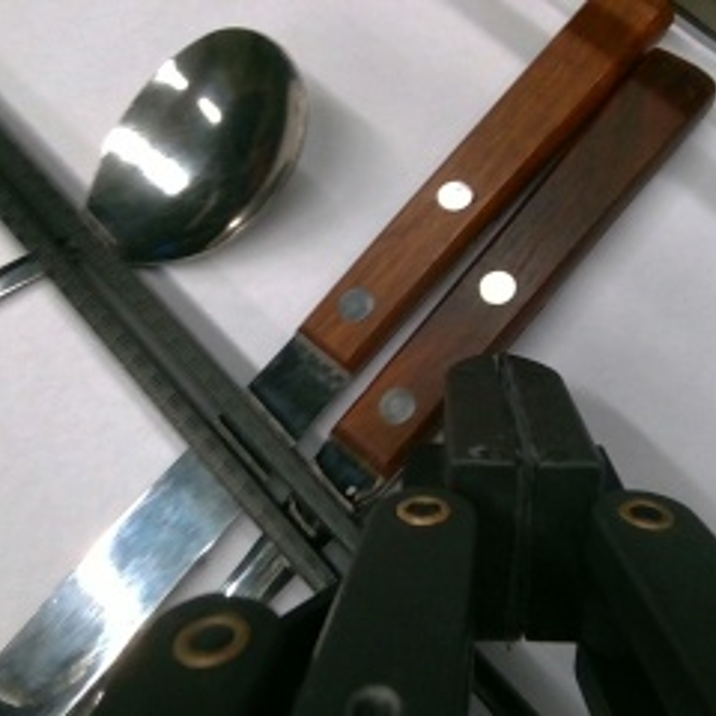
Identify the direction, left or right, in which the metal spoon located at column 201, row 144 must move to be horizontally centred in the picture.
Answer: right
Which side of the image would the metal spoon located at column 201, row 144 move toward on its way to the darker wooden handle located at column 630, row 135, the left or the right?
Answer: right
